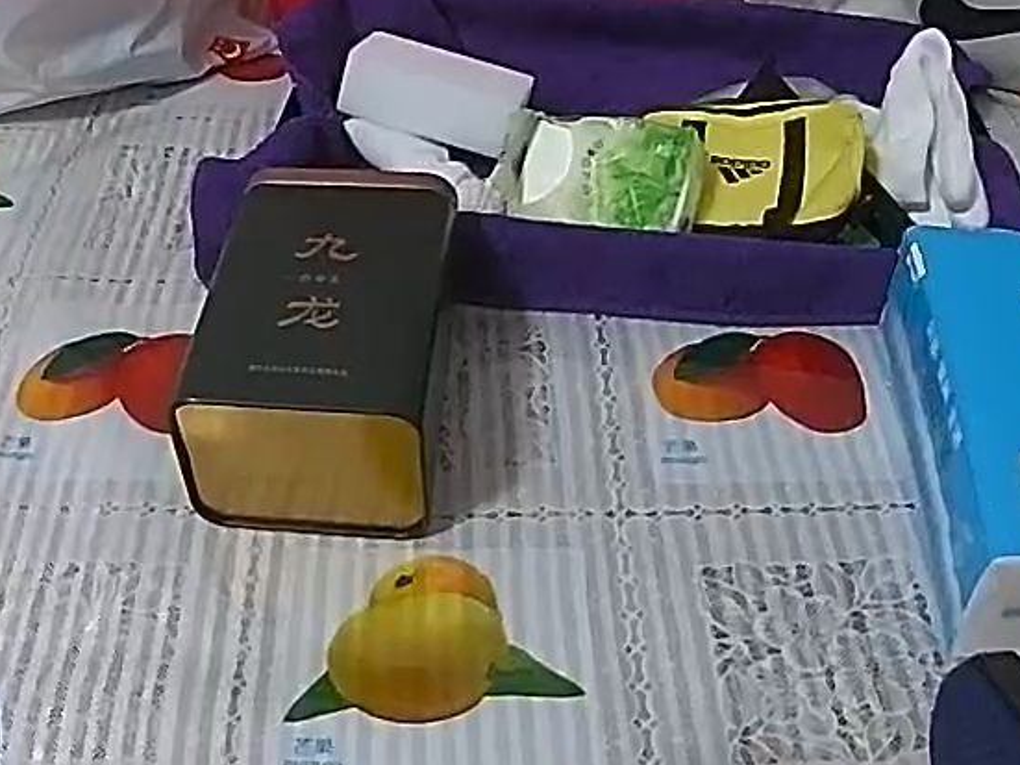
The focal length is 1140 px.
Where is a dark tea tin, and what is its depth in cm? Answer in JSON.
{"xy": [323, 349], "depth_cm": 35.2}
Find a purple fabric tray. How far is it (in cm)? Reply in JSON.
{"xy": [671, 284], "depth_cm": 44.3}
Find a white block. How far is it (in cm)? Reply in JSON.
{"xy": [434, 93], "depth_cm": 49.8}
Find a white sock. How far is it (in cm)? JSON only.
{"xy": [933, 126], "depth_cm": 46.1}
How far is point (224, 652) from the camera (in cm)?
34.5
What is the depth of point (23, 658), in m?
0.341
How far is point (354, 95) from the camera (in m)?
0.502
